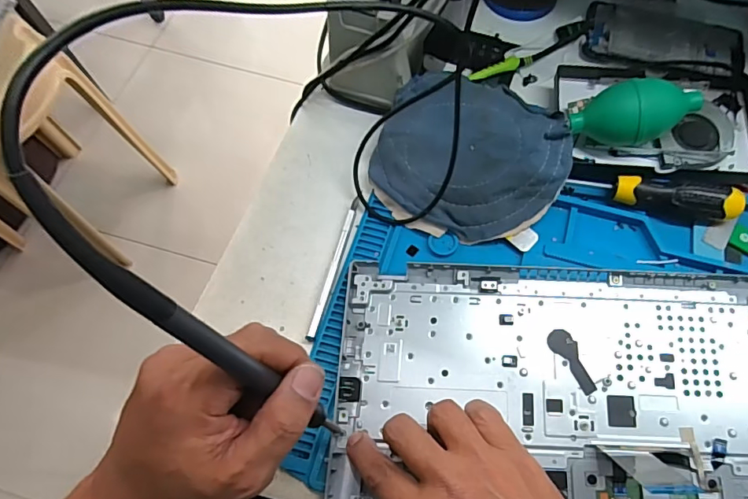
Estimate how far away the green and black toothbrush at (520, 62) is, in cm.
45.8
